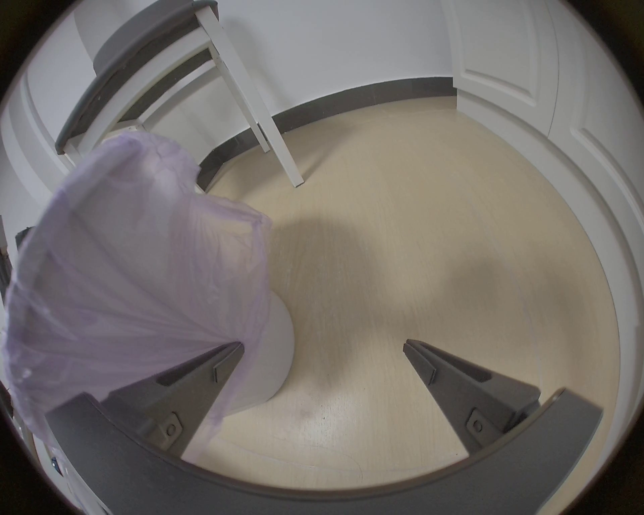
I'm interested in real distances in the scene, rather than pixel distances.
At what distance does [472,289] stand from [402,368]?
0.416 feet

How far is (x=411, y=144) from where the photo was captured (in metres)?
0.352

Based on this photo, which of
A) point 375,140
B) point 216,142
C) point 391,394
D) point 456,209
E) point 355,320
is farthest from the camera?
point 216,142

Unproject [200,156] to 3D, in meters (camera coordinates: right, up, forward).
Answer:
(-0.556, 0.469, 0.628)

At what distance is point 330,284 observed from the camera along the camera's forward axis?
0.240 m

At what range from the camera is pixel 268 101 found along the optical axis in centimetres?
56.0

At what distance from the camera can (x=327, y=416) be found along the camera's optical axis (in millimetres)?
155

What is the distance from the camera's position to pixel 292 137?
0.608 metres

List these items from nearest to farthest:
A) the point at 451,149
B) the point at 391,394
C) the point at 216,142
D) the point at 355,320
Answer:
the point at 391,394 < the point at 355,320 < the point at 451,149 < the point at 216,142

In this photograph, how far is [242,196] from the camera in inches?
18.56

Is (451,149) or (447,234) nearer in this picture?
(447,234)

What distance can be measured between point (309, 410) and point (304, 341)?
0.280 ft

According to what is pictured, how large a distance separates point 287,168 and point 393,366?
39.9 cm

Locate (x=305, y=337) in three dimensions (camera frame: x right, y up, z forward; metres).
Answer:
(-0.021, -0.102, 0.214)

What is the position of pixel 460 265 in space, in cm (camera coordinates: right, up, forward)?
(18.1, -0.9, 19.0)

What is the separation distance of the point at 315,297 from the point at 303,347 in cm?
6.9

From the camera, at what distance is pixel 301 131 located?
61.5cm

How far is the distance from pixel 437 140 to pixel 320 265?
1.400 feet

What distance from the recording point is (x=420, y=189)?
27.2 cm

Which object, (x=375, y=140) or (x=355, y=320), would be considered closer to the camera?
(x=355, y=320)

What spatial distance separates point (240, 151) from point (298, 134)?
0.337 meters

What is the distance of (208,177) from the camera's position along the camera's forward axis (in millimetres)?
671

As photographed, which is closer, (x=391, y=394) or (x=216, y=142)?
(x=391, y=394)
